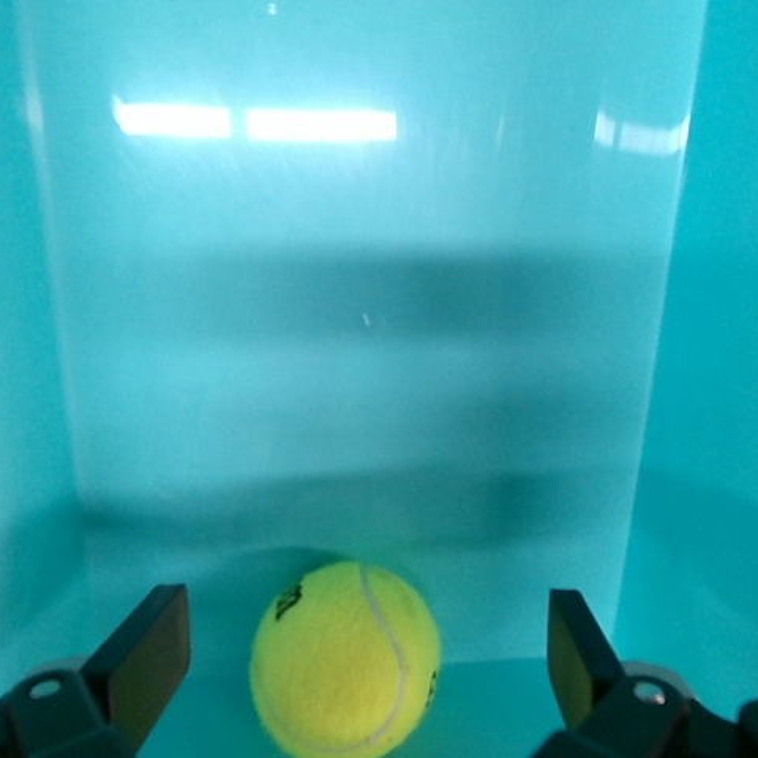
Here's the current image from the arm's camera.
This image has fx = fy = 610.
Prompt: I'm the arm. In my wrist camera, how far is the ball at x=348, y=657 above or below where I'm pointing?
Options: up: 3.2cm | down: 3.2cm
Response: down: 3.2cm

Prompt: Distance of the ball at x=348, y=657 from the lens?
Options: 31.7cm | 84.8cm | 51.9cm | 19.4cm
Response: 19.4cm

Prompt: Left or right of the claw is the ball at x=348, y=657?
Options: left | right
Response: left

